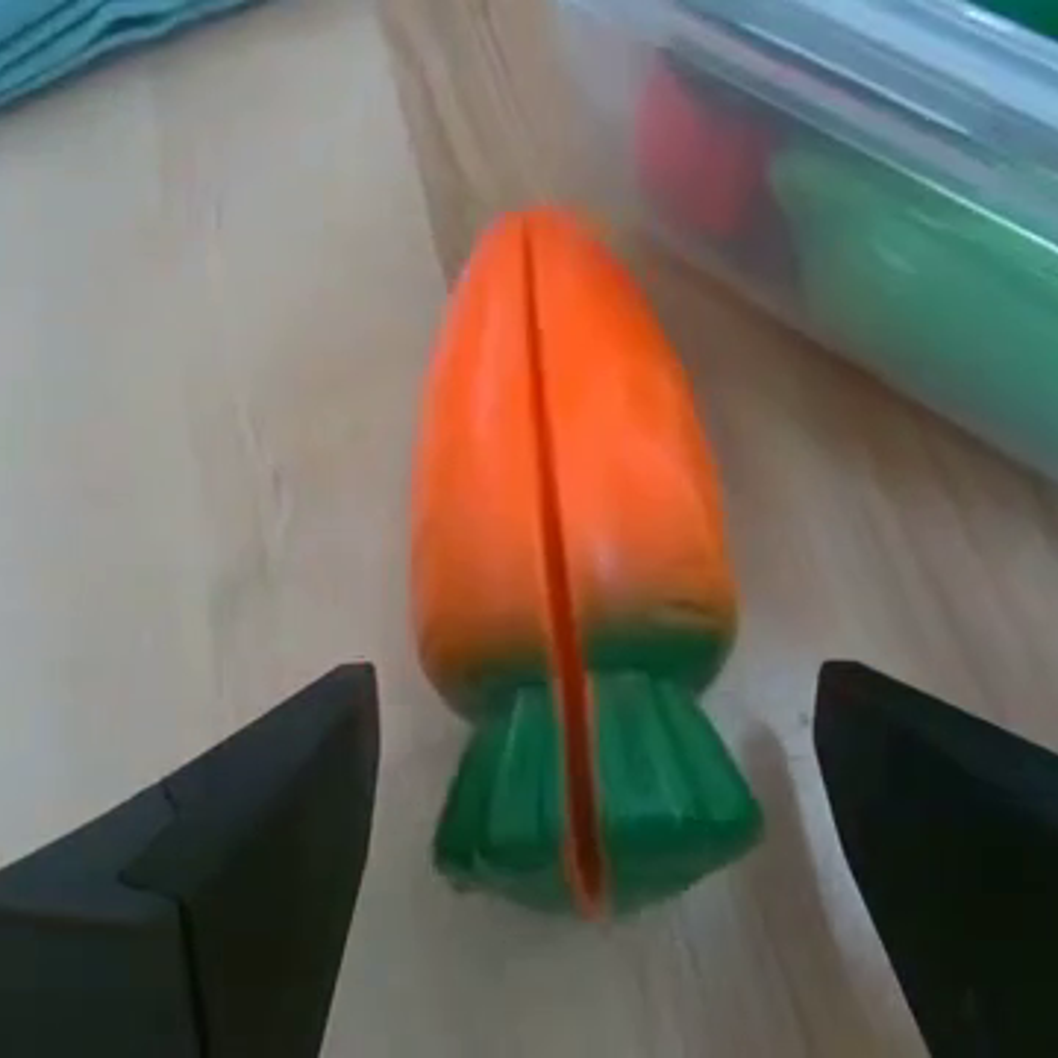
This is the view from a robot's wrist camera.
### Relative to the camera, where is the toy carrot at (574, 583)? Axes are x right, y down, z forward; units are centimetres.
0.7, 0.5, 9.8

